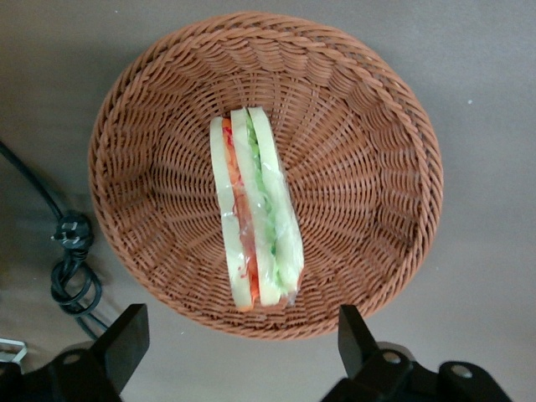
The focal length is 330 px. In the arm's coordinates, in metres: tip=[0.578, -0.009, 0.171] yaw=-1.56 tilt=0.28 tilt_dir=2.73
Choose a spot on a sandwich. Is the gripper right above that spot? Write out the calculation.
Sandwich: at (263, 244)
Spot straight below the gripper: (264, 236)
Error right in the image ~ -0.001 m
Error up in the image ~ -0.005 m
Image right, in the arm's axes = (cos(yaw), sin(yaw)) = (cos(-1.56), sin(-1.56)) = (0.011, -1.000)
Image up, in the arm's axes = (-sin(yaw), cos(yaw)) = (1.000, 0.011)
Move = error right * image right + error up * image up = -0.001 * (0.011, -1.000) + (-0.005) * (1.000, 0.011) = (-0.005, 0.001) m
Target = tip + move = (0.578, -0.009) + (-0.005, 0.001) = (0.573, -0.008) m
Length of the move = sqrt((-0.005)**2 + 0.001**2) = 0.005 m
Lined up (within 0.02 m)? 0.005 < 0.02, so yes
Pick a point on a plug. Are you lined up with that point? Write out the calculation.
Plug: at (73, 234)
Spot straight below the gripper: (264, 236)
Error right in the image ~ -0.213 m
Error up in the image ~ -0.050 m
Image right, in the arm's axes = (cos(yaw), sin(yaw)) = (cos(-1.56), sin(-1.56)) = (0.011, -1.000)
Image up, in the arm's axes = (-sin(yaw), cos(yaw)) = (1.000, 0.011)
Move = error right * image right + error up * image up = -0.213 * (0.011, -1.000) + (-0.050) * (1.000, 0.011) = (-0.052, 0.212) m
Target = tip + move = (0.578, -0.009) + (-0.052, 0.212) = (0.526, 0.203) m
Length of the move = sqrt((-0.052)**2 + 0.212**2) = 0.218 m
Lined up (within 0.02 m)? 0.218 >= 0.02, so no
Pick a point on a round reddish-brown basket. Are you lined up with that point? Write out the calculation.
Round reddish-brown basket: at (356, 140)
Spot straight below the gripper: (264, 236)
Error right in the image ~ 0.070 m
Error up in the image ~ 0.051 m
Image right, in the arm's axes = (cos(yaw), sin(yaw)) = (cos(-1.56), sin(-1.56)) = (0.011, -1.000)
Image up, in the arm's axes = (-sin(yaw), cos(yaw)) = (1.000, 0.011)
Move = error right * image right + error up * image up = 0.070 * (0.011, -1.000) + 0.051 * (1.000, 0.011) = (0.052, -0.069) m
Target = tip + move = (0.578, -0.009) + (0.052, -0.069) = (0.630, -0.078) m
Length of the move = sqrt(0.052**2 + (-0.069)**2) = 0.086 m
Lined up (within 0.02 m)? 0.086 >= 0.02, so no
